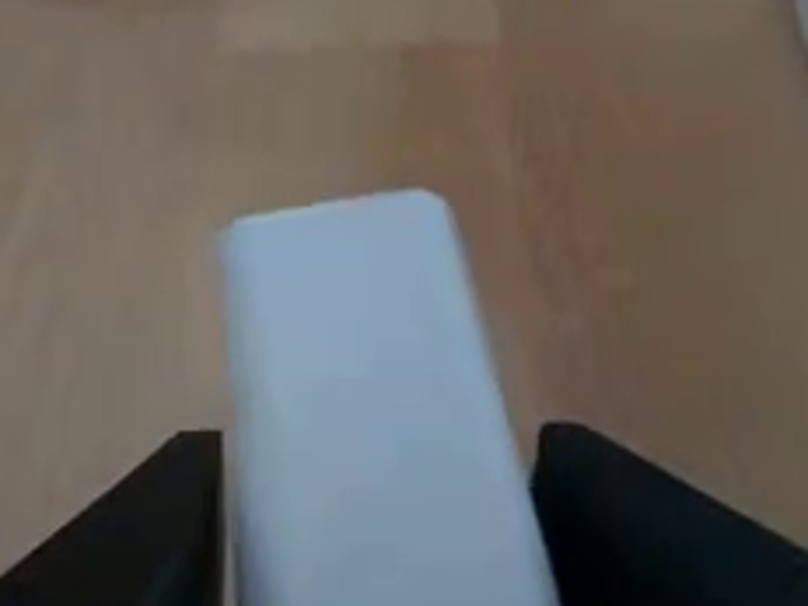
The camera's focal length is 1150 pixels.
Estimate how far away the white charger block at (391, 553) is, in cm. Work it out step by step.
True span: about 2.2 cm
Edge pixels: (237, 571), (540, 537)
Span in the image = sqrt((540 - 237)^2 + (571 - 537)^2) = 305 px
Depth = focal length * true span / span in the image = 1150 * 2.2 / 305 = 8.3 cm
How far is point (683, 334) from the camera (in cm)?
13.1
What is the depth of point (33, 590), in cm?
7.2
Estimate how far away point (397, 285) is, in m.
0.099
